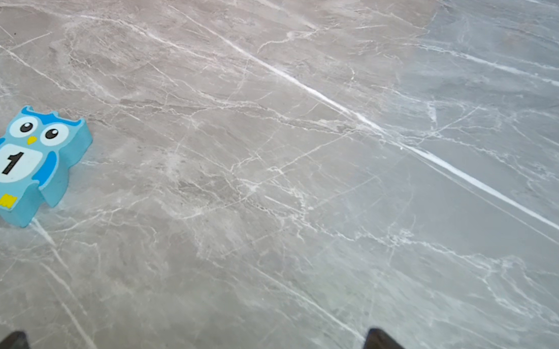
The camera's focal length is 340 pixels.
<question>Compute the depth of the blue owl block at (x=24, y=165) in camera coordinates. Tell me briefly.</question>
<answer>About 6.5 inches.</answer>
<question>what is distance between the point at (x=80, y=168) and the point at (x=299, y=88)
Tell me briefly.</question>
<answer>approx 6.5 inches</answer>
<question>Checking: how far is the point at (x=340, y=257) from my camera right now? Tell me briefly.</question>
<answer>Looks like 7.4 inches.</answer>
<question>Checking: how far is the point at (x=345, y=60) from my camera right now? Tell me briefly.</question>
<answer>11.4 inches, roughly.</answer>
